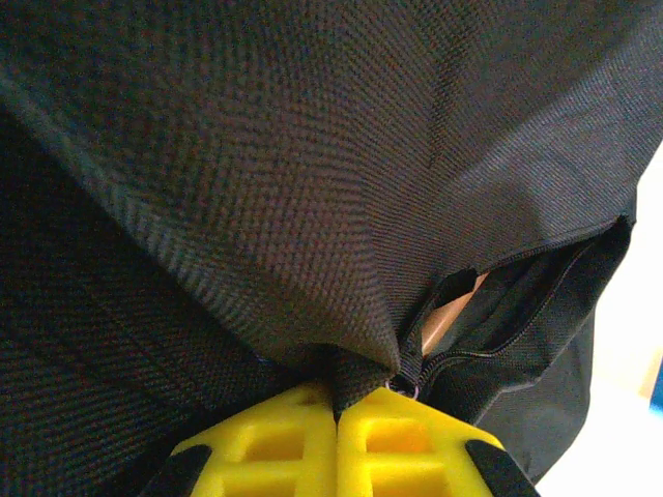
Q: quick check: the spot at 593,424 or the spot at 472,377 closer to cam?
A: The spot at 472,377.
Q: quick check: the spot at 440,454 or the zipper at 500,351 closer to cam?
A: The spot at 440,454.
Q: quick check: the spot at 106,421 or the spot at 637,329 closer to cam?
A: The spot at 106,421.
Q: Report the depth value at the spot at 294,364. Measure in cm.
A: ~8.2 cm.
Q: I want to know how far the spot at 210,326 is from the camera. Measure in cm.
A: ~7.2 cm.
